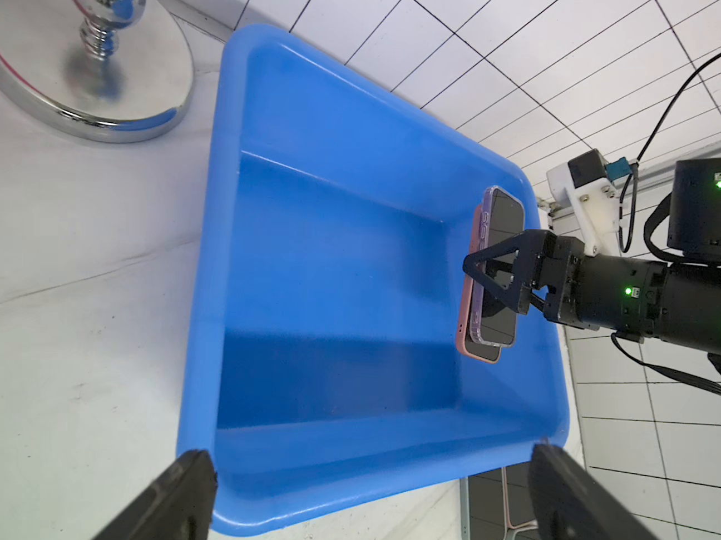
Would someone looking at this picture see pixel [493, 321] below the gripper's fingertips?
No.
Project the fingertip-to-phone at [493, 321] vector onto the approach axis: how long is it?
~20.1 centimeters.
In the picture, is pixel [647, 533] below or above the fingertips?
Below.
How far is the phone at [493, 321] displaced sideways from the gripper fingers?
Right: 11.8 centimeters.
